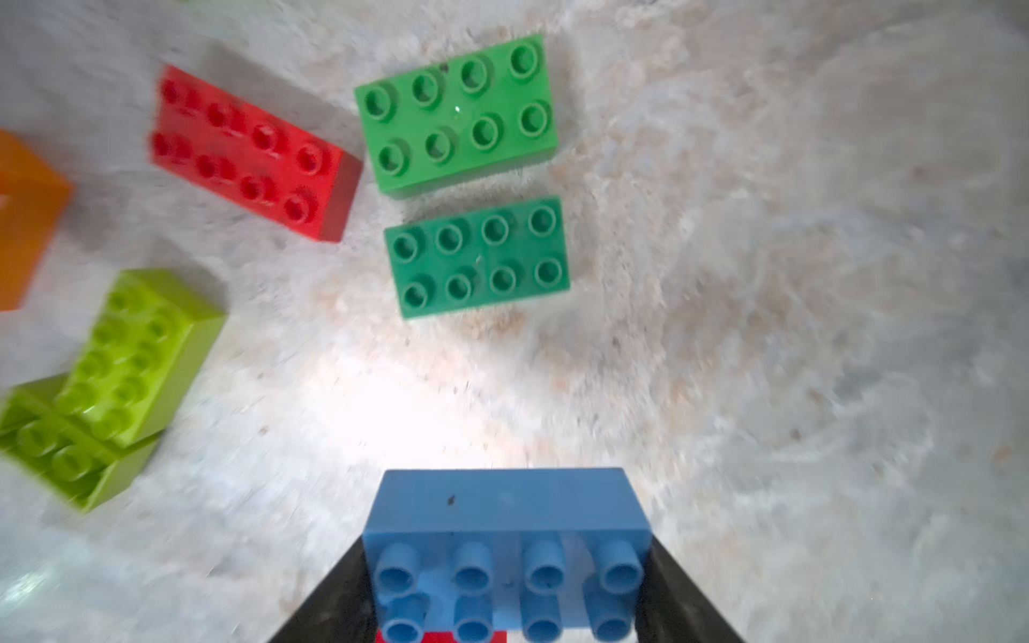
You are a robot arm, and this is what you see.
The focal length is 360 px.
Prompt: A mislabeled point sits on the red brick at (250, 155) although it was supposed to mark the dark green brick at (478, 257). Is the mistake an offset to the right or left?
Response: left

Prompt: If the dark green brick at (478, 257) were knocked directly away from the red brick at (250, 155), would it slide toward the right or left edge of the picture?
Response: right

